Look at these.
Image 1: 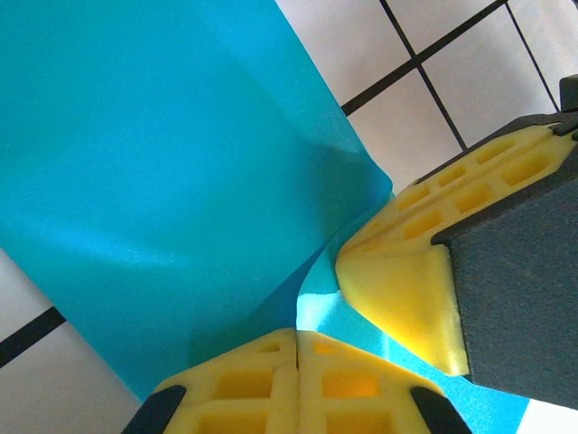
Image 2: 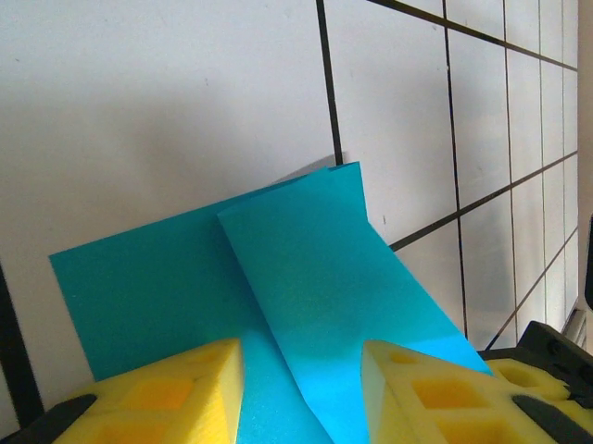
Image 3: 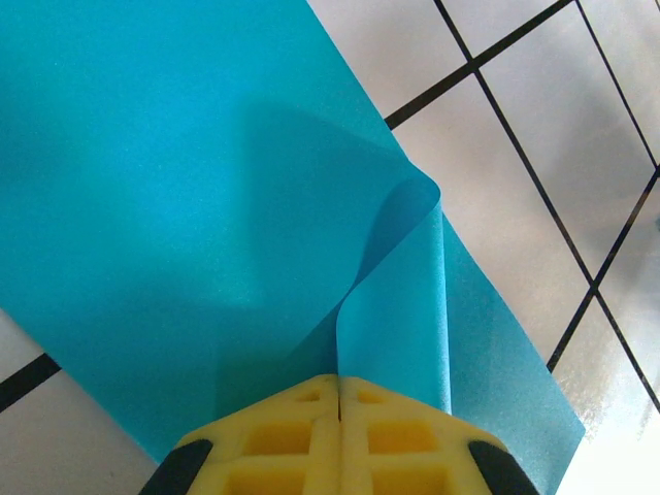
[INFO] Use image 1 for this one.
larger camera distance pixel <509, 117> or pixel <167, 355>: Pixel <509, 117>
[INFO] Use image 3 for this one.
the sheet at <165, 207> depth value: 8.4 cm
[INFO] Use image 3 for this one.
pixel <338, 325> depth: 9.6 cm
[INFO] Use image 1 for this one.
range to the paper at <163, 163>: 8.8 cm
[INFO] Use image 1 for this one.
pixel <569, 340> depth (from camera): 6.9 cm
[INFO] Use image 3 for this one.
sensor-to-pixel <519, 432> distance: 12.7 cm
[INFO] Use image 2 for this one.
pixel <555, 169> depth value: 38.3 cm
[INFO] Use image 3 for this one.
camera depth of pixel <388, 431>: 7.2 cm
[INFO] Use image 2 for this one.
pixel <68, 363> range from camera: 7.2 cm
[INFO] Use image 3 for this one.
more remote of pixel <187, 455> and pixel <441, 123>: Pixel <441, 123>
